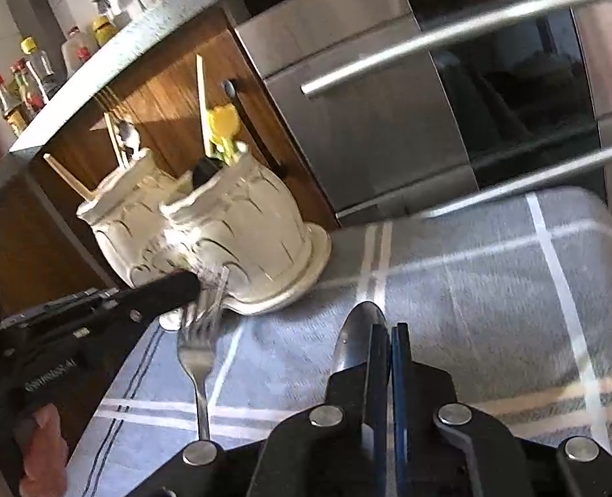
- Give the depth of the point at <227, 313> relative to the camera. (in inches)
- 14.1 inches
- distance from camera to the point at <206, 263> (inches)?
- 11.0 inches
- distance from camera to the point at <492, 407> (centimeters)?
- 16.6 centimeters
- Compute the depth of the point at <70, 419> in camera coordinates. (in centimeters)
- 56.3 centimeters
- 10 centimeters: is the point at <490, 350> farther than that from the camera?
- Yes
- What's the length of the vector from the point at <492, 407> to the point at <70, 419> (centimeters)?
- 68.0 centimeters
